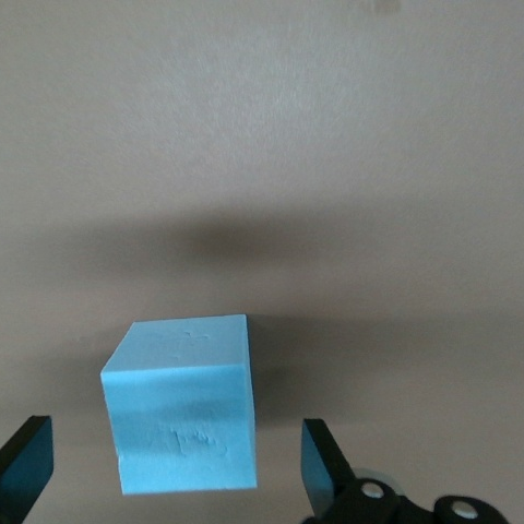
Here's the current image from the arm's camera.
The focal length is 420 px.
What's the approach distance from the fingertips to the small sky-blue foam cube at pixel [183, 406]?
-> 0.8 centimeters
